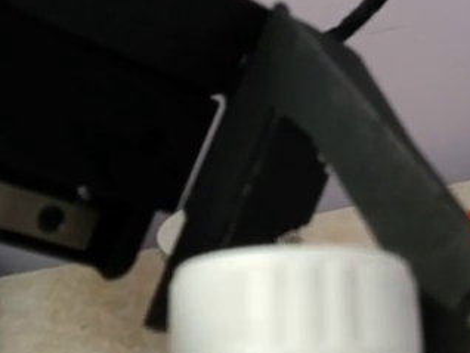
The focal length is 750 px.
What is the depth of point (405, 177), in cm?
10.4
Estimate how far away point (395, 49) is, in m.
0.83
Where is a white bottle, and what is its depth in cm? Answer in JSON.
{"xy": [297, 338], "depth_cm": 7.2}
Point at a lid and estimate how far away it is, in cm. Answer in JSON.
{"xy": [254, 309], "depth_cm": 7.4}
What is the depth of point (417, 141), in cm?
87.0
